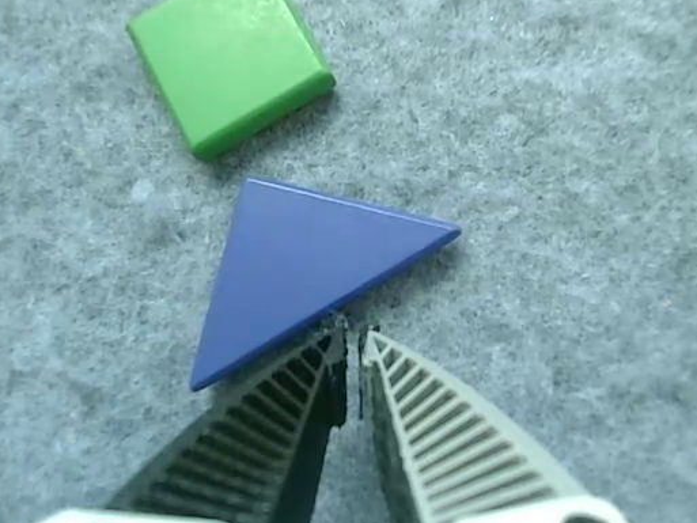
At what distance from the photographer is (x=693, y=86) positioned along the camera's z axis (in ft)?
0.421

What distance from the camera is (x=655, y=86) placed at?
13.0cm

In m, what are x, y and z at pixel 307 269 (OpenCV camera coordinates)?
(-0.008, 0.002, 0.128)

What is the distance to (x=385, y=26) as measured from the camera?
0.458 feet

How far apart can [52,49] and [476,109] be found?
0.335 ft

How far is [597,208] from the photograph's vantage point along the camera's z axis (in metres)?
0.129

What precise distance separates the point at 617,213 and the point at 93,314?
0.118 m

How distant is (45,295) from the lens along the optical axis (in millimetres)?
145

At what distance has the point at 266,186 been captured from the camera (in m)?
0.130

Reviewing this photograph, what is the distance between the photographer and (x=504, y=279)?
0.131 metres

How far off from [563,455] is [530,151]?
6.5 centimetres

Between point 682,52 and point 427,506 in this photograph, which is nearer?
point 427,506

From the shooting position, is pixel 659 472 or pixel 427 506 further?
pixel 659 472

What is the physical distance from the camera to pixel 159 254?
142 millimetres

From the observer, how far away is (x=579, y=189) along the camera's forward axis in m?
0.130

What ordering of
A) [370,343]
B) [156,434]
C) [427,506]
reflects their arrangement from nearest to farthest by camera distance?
[427,506]
[370,343]
[156,434]

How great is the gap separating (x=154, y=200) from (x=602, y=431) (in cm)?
11.0

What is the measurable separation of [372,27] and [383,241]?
5.1cm

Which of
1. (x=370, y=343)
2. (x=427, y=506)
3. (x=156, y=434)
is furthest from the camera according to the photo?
(x=156, y=434)

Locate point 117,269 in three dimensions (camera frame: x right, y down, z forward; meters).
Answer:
(-0.053, 0.002, 0.143)

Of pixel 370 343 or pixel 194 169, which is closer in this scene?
pixel 370 343

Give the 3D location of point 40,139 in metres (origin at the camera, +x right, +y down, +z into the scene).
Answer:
(-0.073, -0.029, 0.149)

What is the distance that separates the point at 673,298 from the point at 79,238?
5.19 inches
